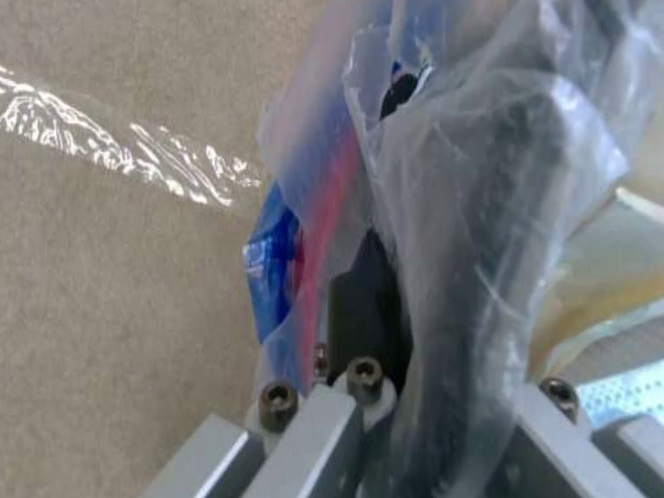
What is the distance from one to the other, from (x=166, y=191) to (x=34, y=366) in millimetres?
162

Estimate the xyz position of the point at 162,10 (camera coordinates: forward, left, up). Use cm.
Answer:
(42.6, 16.3, 17.3)

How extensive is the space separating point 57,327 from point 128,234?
0.085 m

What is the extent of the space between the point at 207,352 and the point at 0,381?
171 mm

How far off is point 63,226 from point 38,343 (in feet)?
0.263

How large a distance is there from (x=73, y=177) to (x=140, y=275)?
8.8 centimetres

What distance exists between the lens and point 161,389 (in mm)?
413

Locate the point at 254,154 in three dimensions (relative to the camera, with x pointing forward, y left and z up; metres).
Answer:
(0.449, 0.079, 0.072)

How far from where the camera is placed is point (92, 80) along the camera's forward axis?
1.329ft

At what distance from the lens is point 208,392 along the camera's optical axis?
0.426 metres

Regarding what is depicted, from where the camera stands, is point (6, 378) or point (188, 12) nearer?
point (6, 378)

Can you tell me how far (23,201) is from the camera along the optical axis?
0.385 m

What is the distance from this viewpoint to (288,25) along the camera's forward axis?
1.518 feet

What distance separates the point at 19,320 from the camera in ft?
1.250

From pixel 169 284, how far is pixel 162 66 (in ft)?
0.519

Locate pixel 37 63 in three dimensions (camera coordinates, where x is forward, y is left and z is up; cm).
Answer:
(39.2, 26.1, 12.3)

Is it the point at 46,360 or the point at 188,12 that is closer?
the point at 46,360

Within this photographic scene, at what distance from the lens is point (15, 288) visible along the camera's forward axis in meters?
0.381

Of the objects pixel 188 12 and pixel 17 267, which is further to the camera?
pixel 188 12

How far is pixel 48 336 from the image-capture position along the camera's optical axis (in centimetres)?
38.7

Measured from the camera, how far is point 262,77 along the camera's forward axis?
0.454m
